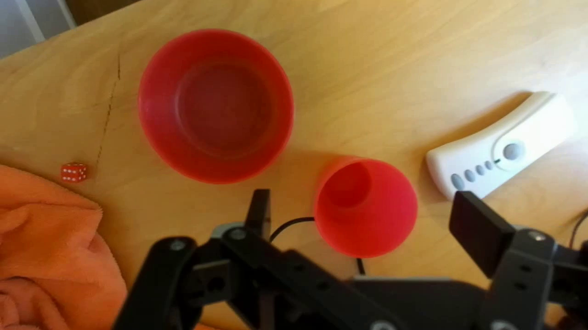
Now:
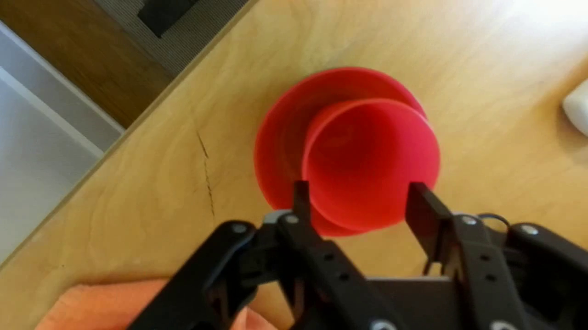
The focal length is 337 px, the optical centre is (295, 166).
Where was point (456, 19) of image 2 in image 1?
[359, 51]
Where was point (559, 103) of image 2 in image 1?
[424, 154]
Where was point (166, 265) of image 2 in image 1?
[41, 162]
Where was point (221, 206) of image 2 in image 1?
[114, 128]
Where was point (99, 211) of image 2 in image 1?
[4, 88]
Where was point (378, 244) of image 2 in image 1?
hidden
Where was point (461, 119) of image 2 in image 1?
[342, 135]
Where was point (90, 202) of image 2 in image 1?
[0, 76]
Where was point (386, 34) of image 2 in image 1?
[300, 39]
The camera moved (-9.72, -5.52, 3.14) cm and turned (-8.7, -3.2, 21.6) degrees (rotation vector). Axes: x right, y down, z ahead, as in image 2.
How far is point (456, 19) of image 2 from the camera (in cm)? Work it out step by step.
In image 1: (359, 51)
Lens distortion: small
Corrected for the turn = (359, 51) rotated by (8.7, 3.2, -21.6) degrees = (323, -31)
Disparity in x = 323 - 456 = -133 px
Pixels from centre = 323 - 295 = 28 px
Depth = (focal length × move right - pixels from centre × move ahead) / disparity = (337 × (-9.72) - 28 × 3.14) / (-133) = (-3275.64 - 87.92) / (-133) = -3363.56 / (-133) = 25.3 cm
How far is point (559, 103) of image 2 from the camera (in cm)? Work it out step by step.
In image 1: (424, 154)
Lens distortion: small
Corrected for the turn = (424, 154) rotated by (8.7, 3.2, -21.6) degrees = (426, 49)
Disparity in x = 426 - 559 = -133 px
Pixels from centre = 426 - 295 = 131 px
Depth = (focal length × move right - pixels from centre × move ahead) / disparity = (337 × (-9.72) - 131 × 3.14) / (-133) = (-3275.64 - 411.34) / (-133) = -3686.98 / (-133) = 27.7 cm
